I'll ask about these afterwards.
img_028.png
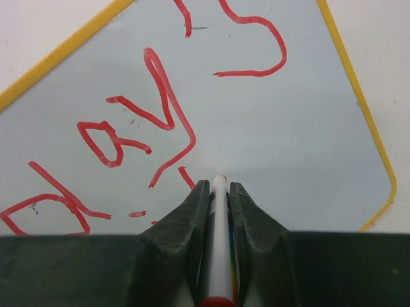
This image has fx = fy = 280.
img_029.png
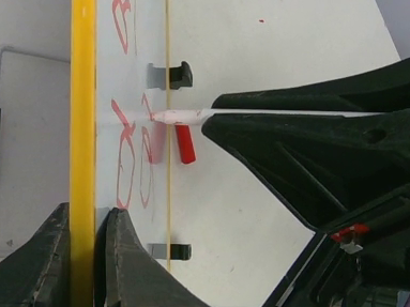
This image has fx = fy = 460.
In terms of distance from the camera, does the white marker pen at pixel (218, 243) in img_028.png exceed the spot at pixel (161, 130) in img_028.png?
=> No
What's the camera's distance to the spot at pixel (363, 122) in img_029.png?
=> About 21 centimetres
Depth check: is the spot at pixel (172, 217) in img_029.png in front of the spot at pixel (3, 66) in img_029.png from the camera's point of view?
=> No
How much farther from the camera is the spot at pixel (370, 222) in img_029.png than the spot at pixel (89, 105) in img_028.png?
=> 9 centimetres
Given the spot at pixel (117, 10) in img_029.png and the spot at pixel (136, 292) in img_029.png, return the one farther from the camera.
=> The spot at pixel (117, 10) in img_029.png
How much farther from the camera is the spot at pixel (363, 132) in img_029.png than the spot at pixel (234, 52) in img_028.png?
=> 5 centimetres
